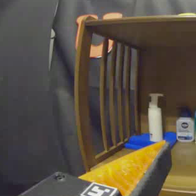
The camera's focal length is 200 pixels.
Is the spot at column 175, row 2 set back farther from the camera than the spot at column 114, row 59? True or false?
true

how far between the spot at column 114, row 59 and the spot at column 60, row 27
[inches] No need to be exact. Reply in plain English.
The actual distance between the spot at column 114, row 59 and the spot at column 60, row 27 is close to 38 inches.

What depth would a depth sensor at the camera report for the spot at column 76, row 16 (inches)? No need to be exact. Reply in plain English.
The spot at column 76, row 16 appears at a camera distance of 53 inches.

The spot at column 135, row 116 — depth (inches)? No need to be exact. Reply in plain English.
The spot at column 135, row 116 sits 30 inches from the camera.

How much distance separates the camera from the spot at column 154, row 55 (inches)? No need to be exact. Reply in plain English.
The distance from the camera to the spot at column 154, row 55 comes out to 31 inches.

Measure how far the spot at column 175, row 2 and the spot at column 76, row 16 are from each other. [inches] No need to be exact. Reply in plain English.
The segment joining the spot at column 175, row 2 and the spot at column 76, row 16 has a length of 29 inches.

